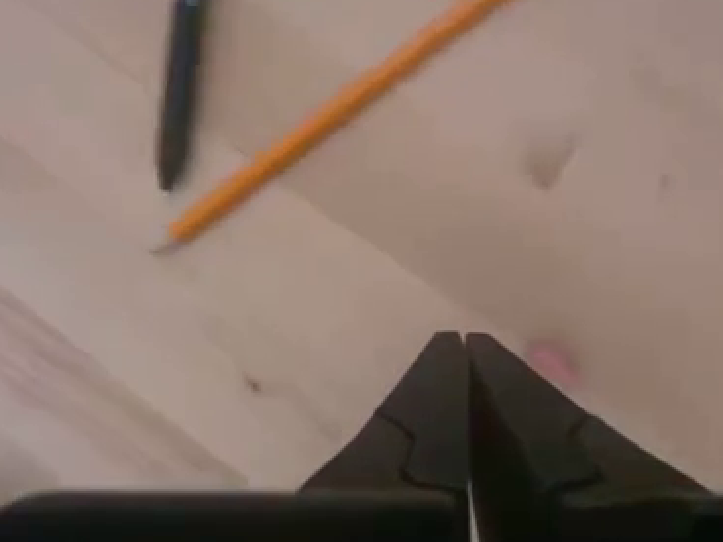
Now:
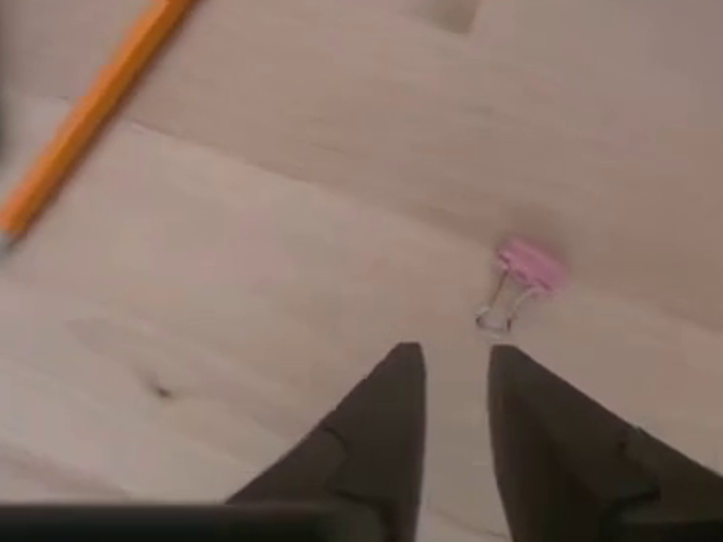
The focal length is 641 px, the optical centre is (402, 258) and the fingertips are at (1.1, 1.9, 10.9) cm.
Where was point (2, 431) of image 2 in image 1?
[130, 380]
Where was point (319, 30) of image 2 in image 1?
[439, 158]
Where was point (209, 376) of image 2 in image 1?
[289, 380]
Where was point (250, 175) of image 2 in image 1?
[359, 247]
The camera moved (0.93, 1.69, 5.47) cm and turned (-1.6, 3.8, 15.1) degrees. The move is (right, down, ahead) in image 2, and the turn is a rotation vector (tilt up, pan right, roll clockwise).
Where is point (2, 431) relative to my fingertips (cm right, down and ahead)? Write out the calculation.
Match in image 1: (130, 380)
Lens distortion: small
Corrected for the turn = (130, 380) rotated by (1.6, -3.8, -15.1) degrees = (121, 439)
Parallax in x = 121 - 2 = 119 px
Pixels from centre = 121 - 402 = -281 px
Depth = (focal length · move right - pixels from centre · move ahead) / parallax = (641 · 0.93 - (-281) · 5.47) / 119 = (596.13 - (-1537.07)) / 119 = 2133.2 / 119 = 17.9 cm
Right of the camera = (x - centre x) · depth / focal length = (2 - 402) · 17.9 / 641 = -11.2 cm
Down from the camera = (y - centre y) · depth / focal length = (431 - 258) · 17.9 / 641 = 4.8 cm
Offset = (right, down, depth) - fingertips = (-11.2, 4.8, 17.9) - (1.1, 1.9, 10.9) = (-12.3, 2.9, 7.0) cm
Would the fingertips close on that exact spot? no
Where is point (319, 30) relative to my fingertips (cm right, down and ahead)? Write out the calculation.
Match in image 1: (439, 158)
Lens distortion: small
Corrected for the turn = (439, 158) rotated by (1.6, -3.8, -15.1) degrees = (367, 139)
Parallax in y = 139 - 30 = 109 px
Pixels from centre = 139 - 258 = -119 px
Depth = (focal length · move down - pixels from centre · move ahead) / parallax = (641 · 1.69 - (-119) · 5.47) / 109 = (1083.29 - (-650.93)) / 109 = 1734.22 / 109 = 15.9 cm
Right of the camera = (x - centre x) · depth / focal length = (319 - 402) · 15.9 / 641 = -2.1 cm
Down from the camera = (y - centre y) · depth / focal length = (30 - 258) · 15.9 / 641 = -5.7 cm
Offset = (right, down, depth) - fingertips = (-2.1, -5.7, 15.9) - (1.1, 1.9, 10.9) = (-3.2, -7.6, 5.0) cm
Would the fingertips close on that exact spot? no
